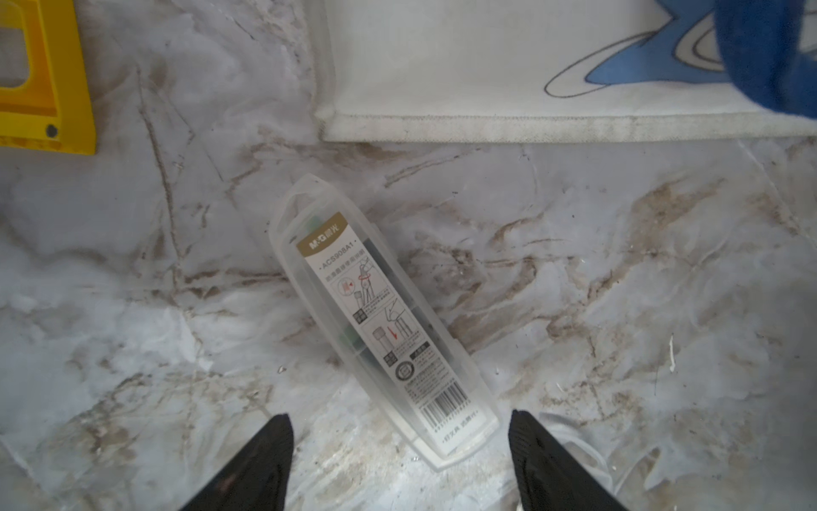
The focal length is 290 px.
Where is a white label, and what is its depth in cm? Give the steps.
Position in the image: (358, 286)
Edge pixels: (316, 229), (467, 438)
Apparent span = sqrt((467 - 316)**2 + (438 - 229)**2) = 258 px
Actual span ~ 11.1 cm
Depth = focal length * actual span / apparent span = 290 * 11.1 / 258 = 12.5 cm
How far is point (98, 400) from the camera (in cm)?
13.6
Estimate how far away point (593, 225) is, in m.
0.154
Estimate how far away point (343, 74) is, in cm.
11.9
